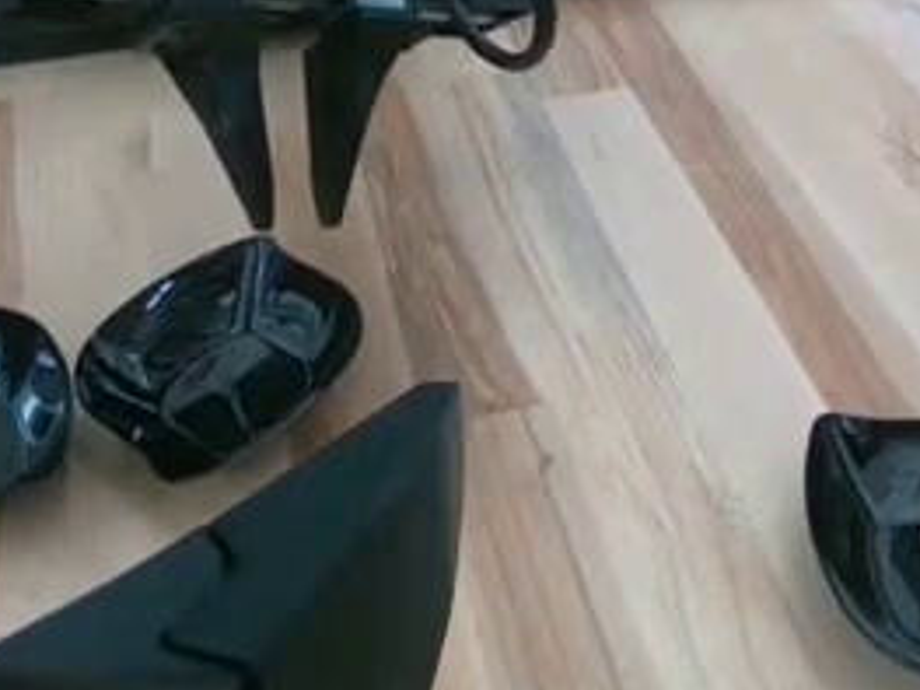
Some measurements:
Please check if the glossy black mini plate at column 225, row 348's width goes beyond 4 cm.
(A) No
(B) Yes
(B) Yes
What depth does the camera see the glossy black mini plate at column 225, row 348 at?
(A) 37.0 cm
(B) 14.0 cm
(C) 22.7 cm
(A) 37.0 cm
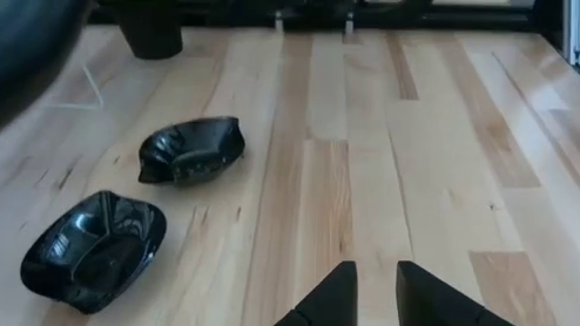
Please check if the glossy black plate at column 92, row 252's width goes beyond 16 cm.
(A) No
(B) Yes
(A) No
What depth does the camera see the glossy black plate at column 92, row 252 at?
(A) 49.4 cm
(B) 24.9 cm
(C) 12.5 cm
(D) 98.3 cm
(B) 24.9 cm
